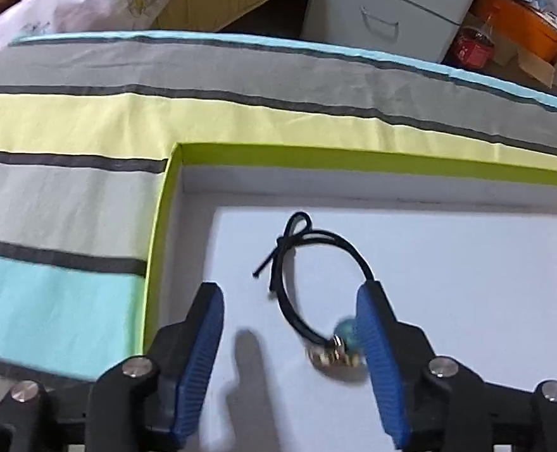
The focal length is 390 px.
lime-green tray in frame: yes
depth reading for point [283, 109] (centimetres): 20.6
